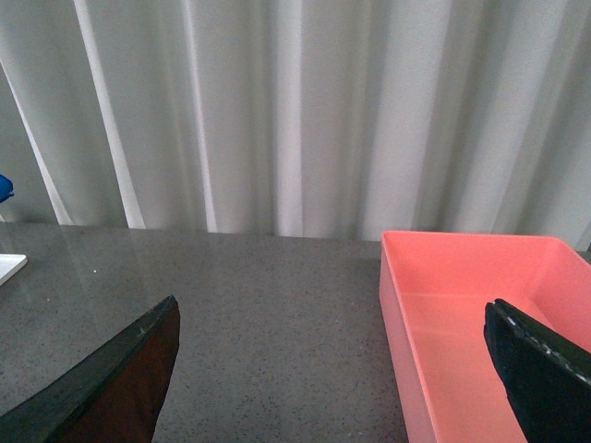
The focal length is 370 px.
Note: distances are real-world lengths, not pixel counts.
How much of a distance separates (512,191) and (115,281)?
668 mm

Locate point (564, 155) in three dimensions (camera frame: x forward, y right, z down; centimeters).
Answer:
(59.4, 43.9, -11.5)

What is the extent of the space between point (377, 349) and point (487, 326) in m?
0.379

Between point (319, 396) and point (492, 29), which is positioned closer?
point (319, 396)

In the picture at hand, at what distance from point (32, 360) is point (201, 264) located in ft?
0.846

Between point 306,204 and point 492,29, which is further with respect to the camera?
point 306,204

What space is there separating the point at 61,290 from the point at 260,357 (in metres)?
0.344

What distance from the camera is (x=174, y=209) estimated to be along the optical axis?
28.53 inches

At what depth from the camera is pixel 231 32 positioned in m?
0.544

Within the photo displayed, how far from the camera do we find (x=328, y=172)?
2.088 feet

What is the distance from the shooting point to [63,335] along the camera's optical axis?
480 mm

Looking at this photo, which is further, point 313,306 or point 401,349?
point 313,306

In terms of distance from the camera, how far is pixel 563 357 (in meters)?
0.074

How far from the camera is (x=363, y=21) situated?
0.522 meters

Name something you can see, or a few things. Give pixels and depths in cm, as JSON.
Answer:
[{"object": "pink bin", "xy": [462, 315], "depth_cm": 50.5}]

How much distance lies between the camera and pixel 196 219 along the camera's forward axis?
736 mm

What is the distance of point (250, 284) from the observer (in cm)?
56.8

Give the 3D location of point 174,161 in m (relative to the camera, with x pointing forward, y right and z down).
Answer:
(0.678, -0.224, -0.120)
